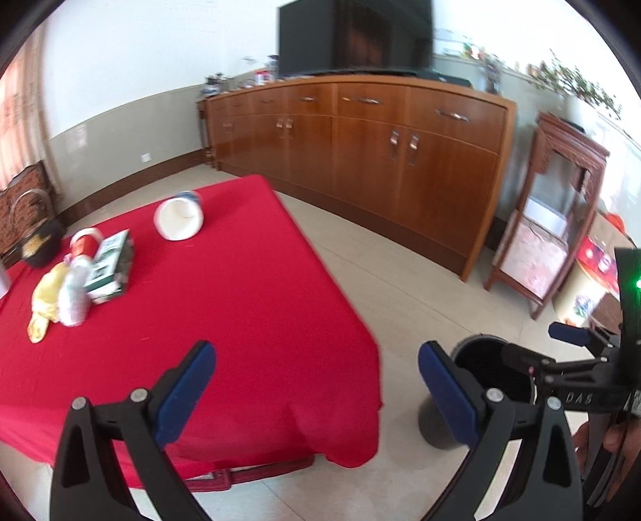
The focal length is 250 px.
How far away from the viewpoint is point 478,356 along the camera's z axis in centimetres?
47.7

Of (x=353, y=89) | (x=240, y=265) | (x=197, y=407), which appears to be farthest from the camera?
(x=353, y=89)

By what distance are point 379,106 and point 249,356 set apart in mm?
1048

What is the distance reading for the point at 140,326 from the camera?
216 millimetres

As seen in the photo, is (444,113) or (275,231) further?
(444,113)

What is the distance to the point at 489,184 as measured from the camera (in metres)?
0.71

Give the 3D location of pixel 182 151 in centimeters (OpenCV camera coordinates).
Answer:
(-153.7, -124.4, 226.9)

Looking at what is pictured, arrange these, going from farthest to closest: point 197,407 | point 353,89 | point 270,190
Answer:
point 353,89
point 270,190
point 197,407

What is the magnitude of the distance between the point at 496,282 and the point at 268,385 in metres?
1.17

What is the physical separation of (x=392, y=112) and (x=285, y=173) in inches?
33.35

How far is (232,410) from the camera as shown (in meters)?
0.17

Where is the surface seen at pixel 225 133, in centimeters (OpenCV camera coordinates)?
(-79.9, -110.0, 180.5)

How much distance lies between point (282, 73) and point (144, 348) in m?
1.93

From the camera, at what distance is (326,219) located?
134.6cm

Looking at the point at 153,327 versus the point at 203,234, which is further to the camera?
the point at 203,234

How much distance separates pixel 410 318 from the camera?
805mm

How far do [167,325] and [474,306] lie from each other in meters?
1.00

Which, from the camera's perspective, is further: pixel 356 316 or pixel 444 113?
pixel 444 113

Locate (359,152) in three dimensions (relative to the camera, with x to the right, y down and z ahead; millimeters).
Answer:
(184, -501, 1066)

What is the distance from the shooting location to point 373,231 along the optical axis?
1.23m

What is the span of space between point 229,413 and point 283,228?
0.27m

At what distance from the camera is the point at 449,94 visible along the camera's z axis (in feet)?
2.14

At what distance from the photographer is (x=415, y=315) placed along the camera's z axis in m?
0.82
